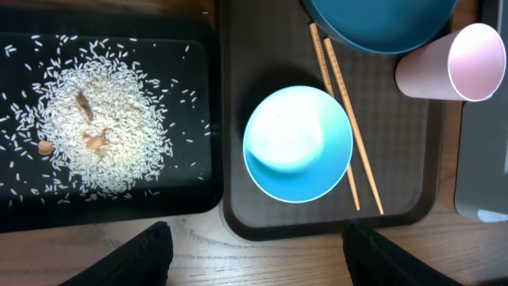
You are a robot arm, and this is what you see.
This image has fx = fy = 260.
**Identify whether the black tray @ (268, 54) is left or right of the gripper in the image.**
Right

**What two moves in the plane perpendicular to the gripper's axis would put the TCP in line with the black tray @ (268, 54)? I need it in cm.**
Right by 1.5 centimetres; up by 3.4 centimetres

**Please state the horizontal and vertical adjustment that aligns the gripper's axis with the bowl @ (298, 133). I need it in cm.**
Right by 5.2 centimetres; down by 5.4 centimetres

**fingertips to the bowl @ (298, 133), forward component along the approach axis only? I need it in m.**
0.212 metres

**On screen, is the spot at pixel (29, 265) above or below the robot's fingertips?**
Below

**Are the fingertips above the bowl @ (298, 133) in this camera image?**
No

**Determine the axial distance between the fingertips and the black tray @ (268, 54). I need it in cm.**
24.0 centimetres

